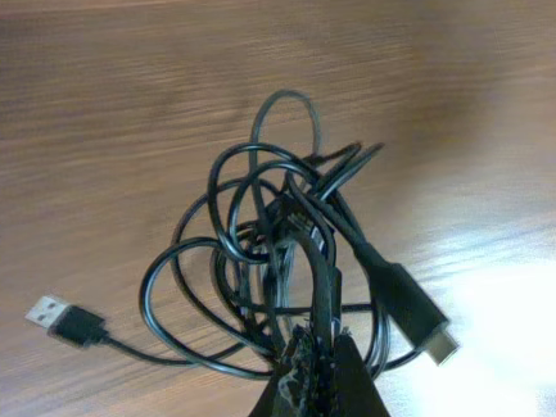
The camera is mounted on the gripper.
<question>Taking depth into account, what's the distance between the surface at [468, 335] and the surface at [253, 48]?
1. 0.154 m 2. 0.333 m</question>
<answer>2</answer>
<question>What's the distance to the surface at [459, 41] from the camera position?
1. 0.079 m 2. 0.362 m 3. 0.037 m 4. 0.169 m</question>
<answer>2</answer>
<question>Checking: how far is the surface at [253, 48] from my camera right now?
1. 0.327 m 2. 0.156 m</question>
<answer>1</answer>
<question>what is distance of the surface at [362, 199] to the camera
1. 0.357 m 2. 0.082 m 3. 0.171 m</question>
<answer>1</answer>
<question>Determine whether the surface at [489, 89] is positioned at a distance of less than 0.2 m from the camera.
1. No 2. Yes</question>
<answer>1</answer>
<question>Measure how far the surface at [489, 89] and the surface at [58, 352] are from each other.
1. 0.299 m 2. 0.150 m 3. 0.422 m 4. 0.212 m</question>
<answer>3</answer>
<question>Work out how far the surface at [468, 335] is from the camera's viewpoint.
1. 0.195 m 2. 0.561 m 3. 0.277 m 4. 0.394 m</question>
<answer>4</answer>
